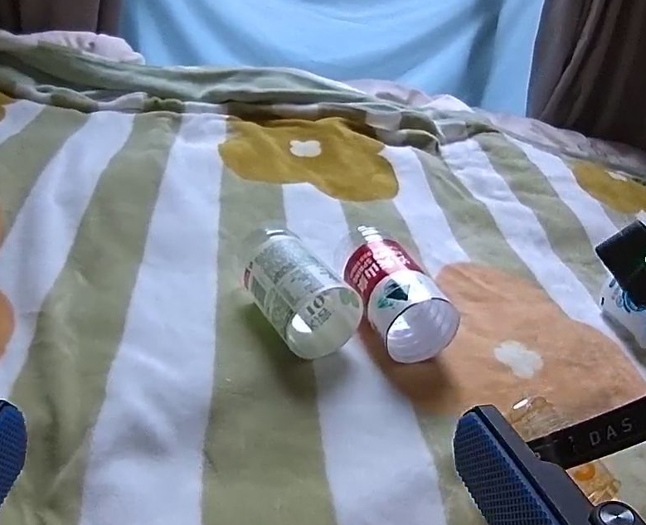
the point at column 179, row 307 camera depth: 42 cm
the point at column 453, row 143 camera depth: 85 cm
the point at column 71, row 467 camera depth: 26 cm
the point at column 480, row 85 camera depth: 135 cm
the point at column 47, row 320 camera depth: 37 cm
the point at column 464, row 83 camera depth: 134 cm
